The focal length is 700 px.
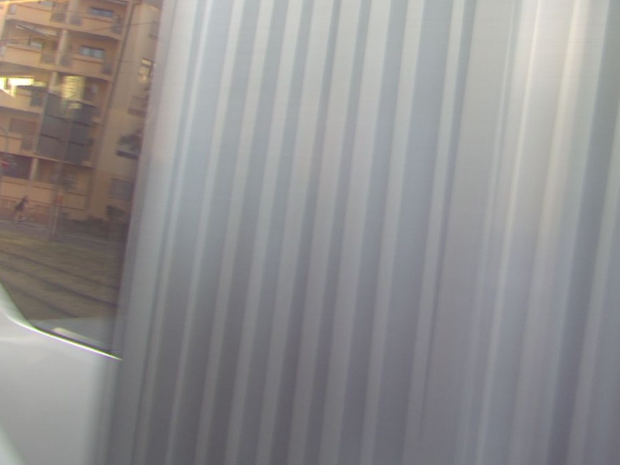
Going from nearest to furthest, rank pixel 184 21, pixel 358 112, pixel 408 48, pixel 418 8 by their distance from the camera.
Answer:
pixel 418 8
pixel 408 48
pixel 358 112
pixel 184 21

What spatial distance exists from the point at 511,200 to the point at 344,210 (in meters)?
0.32

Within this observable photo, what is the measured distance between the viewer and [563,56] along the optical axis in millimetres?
1026

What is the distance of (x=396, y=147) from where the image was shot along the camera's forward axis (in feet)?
4.14

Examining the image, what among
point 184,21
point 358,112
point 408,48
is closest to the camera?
point 408,48

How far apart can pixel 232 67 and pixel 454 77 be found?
45 centimetres

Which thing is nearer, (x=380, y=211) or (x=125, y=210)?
(x=380, y=211)

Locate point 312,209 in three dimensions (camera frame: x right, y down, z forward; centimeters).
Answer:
(0, -4, 131)

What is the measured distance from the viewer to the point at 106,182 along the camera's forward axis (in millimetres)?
1550

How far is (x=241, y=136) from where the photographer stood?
130 centimetres

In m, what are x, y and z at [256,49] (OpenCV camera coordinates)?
(-0.10, -0.34, 1.38)

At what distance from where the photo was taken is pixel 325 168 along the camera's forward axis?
128 centimetres

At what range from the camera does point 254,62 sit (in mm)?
1402

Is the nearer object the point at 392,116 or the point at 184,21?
the point at 392,116

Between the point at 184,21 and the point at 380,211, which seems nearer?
the point at 380,211

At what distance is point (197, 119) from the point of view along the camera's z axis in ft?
4.36

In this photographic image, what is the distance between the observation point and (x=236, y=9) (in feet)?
4.27

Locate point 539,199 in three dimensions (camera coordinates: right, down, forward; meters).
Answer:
(0.34, -0.05, 1.02)

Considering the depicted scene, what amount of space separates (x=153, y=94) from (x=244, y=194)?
0.24 m

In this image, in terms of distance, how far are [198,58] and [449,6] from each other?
0.47 m

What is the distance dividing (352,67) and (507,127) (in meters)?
0.31

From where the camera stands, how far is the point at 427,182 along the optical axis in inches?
44.7

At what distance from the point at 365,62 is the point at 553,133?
0.41 m
